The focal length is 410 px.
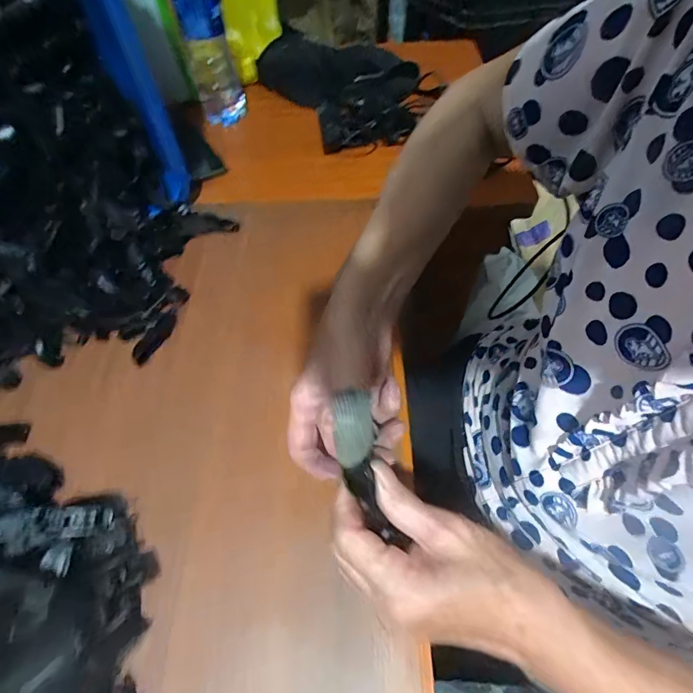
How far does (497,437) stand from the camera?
0.402m

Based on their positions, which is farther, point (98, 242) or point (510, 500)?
point (98, 242)

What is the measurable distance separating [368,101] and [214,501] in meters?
0.559

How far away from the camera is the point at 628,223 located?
0.784 feet

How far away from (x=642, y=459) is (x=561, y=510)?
0.087 meters

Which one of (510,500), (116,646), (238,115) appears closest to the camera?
(116,646)

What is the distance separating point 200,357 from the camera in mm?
429

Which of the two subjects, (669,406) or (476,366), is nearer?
(669,406)

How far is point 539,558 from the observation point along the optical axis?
14.24 inches

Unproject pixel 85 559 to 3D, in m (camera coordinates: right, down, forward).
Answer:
(-0.190, 0.155, 0.298)

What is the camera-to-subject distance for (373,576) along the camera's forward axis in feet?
0.667

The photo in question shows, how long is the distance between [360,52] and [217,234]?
0.582 m

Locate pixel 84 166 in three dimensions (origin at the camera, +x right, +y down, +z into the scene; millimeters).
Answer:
(-289, -198, 451)

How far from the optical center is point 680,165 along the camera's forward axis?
0.209m

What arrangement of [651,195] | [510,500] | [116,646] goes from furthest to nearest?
[510,500] > [116,646] > [651,195]

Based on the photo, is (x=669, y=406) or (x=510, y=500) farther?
(x=510, y=500)

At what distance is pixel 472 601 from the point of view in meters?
0.200

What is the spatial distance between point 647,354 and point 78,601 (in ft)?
1.302

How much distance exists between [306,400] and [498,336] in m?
0.304

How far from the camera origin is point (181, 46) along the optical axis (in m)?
0.583

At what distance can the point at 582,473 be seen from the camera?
29.7 centimetres

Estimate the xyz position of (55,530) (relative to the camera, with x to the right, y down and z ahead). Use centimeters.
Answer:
(-21.2, 13.4, 29.8)

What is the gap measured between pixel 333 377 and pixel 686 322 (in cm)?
20.2
